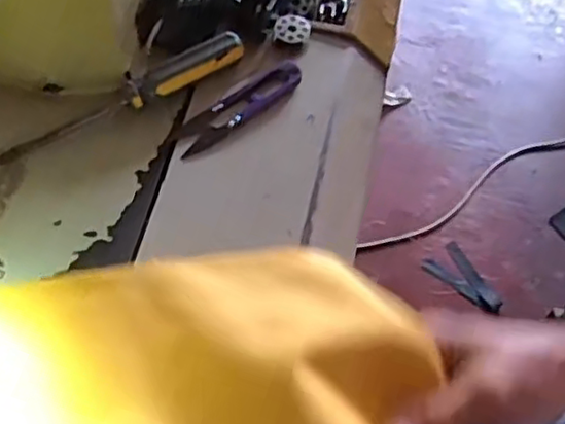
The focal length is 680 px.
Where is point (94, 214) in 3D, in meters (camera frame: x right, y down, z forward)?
(-0.113, 0.002, 0.407)

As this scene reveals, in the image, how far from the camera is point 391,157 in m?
1.40

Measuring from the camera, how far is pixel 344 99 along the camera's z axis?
0.47 meters

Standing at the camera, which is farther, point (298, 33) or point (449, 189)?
point (449, 189)

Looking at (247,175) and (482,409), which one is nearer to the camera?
(482,409)

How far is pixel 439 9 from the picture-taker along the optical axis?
5.520 ft

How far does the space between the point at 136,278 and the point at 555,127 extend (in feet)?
4.42

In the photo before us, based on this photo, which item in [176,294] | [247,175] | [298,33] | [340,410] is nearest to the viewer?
[340,410]

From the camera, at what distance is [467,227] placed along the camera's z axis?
52.55 inches

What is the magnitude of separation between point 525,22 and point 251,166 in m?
1.48

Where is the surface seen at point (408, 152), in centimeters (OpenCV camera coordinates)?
(25.9, -11.9, 142.2)

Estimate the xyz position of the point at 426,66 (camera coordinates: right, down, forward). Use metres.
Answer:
(0.325, -0.325, 1.573)

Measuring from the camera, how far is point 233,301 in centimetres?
37.5

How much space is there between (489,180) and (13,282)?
3.940 feet

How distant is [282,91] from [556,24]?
57.63 inches

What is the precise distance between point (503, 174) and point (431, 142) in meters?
0.16

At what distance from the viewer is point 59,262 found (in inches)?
15.25

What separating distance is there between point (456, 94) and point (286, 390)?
4.352ft

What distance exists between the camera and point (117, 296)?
1.231 ft

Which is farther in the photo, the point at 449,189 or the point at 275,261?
the point at 449,189

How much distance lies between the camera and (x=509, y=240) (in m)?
1.33

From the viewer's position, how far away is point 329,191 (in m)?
0.43

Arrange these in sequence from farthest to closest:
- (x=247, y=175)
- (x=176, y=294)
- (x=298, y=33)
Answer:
(x=298, y=33) → (x=247, y=175) → (x=176, y=294)
